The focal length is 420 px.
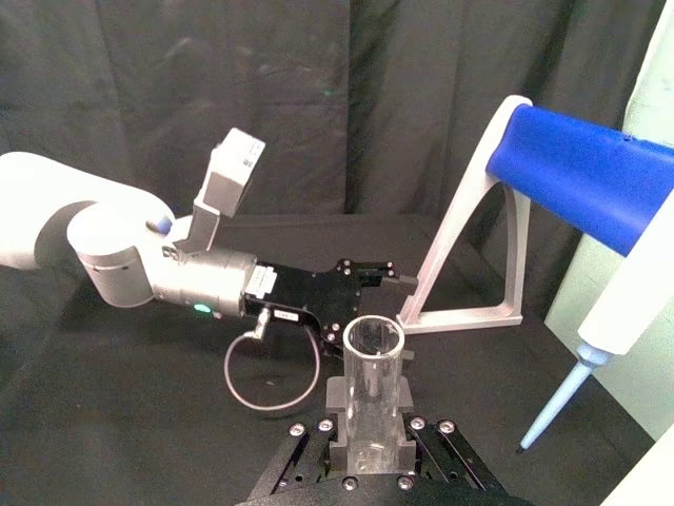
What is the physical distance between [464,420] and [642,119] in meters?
0.64

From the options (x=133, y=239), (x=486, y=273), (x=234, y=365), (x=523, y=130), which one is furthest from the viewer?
(x=486, y=273)

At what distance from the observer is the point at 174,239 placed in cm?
32.0

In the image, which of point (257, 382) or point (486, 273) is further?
point (486, 273)

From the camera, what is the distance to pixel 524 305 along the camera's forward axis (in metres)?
0.57

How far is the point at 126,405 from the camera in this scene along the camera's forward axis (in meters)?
0.38

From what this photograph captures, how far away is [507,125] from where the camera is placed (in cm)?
40.0

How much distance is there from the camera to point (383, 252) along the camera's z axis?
2.261ft

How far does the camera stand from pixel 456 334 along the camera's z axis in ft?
1.68

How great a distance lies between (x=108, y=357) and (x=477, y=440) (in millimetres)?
380

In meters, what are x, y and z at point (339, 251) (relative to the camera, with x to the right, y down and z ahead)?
(0.006, -0.004, 0.681)

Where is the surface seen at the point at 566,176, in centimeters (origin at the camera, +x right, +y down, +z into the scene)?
(17.9, -6.0, 32.1)

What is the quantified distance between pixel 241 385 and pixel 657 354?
0.71 m

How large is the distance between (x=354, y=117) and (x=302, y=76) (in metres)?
0.11

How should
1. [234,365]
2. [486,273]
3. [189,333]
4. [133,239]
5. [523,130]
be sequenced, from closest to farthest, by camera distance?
1. [133,239]
2. [523,130]
3. [234,365]
4. [189,333]
5. [486,273]

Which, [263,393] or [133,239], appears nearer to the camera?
[133,239]

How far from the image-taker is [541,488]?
13.59 inches

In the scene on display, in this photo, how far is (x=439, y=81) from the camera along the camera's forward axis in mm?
709

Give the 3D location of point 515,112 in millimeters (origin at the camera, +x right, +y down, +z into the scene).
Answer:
(171, -135, 392)

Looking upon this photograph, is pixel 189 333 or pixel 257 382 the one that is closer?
pixel 257 382

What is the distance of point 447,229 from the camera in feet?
1.48

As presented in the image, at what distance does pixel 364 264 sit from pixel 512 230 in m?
0.20

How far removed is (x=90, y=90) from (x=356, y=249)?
1.648 ft
